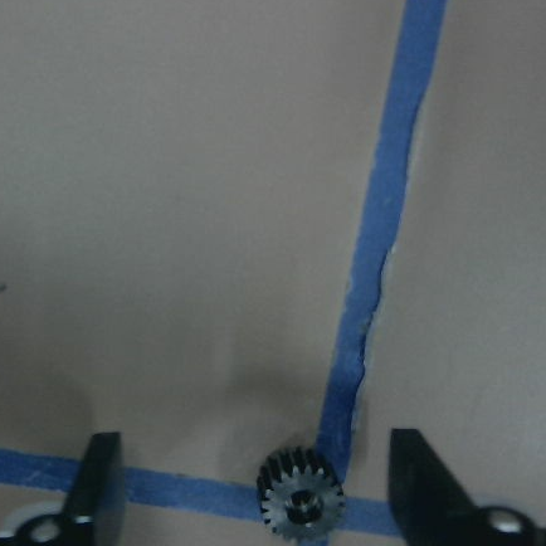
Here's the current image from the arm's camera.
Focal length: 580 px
Query: Say whether the small dark toothed bearing gear is left of the gripper.
1) No
2) Yes
Result: 1) No
Query: Camera-to-small dark toothed bearing gear range?
1) 7 cm
2) 15 cm
3) 3 cm
Result: 2) 15 cm
